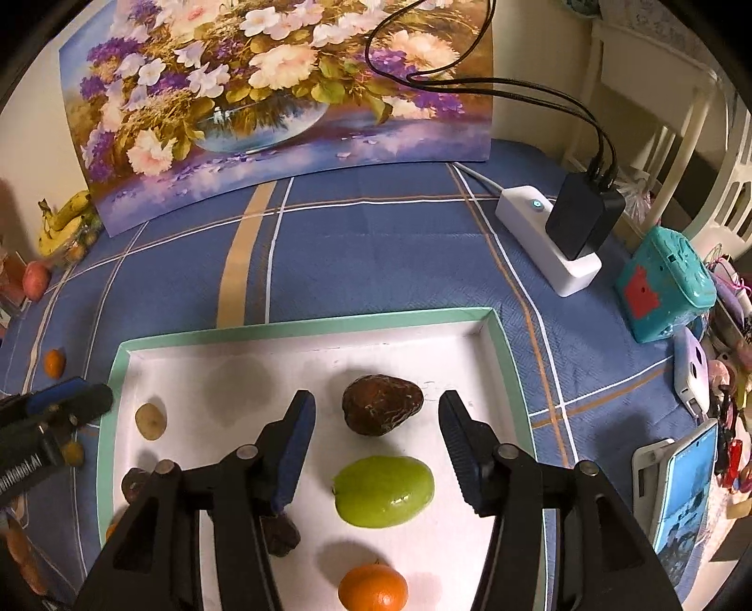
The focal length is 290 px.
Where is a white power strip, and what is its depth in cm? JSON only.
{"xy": [544, 235], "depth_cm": 20.7}
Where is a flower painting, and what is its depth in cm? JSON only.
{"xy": [281, 94], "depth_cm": 23.0}
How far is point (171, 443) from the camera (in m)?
0.158
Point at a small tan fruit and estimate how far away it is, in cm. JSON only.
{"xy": [151, 420], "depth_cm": 14.8}
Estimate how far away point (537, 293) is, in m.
0.210
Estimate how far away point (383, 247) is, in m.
0.236
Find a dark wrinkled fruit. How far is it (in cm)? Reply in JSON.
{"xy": [382, 409], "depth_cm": 14.3}
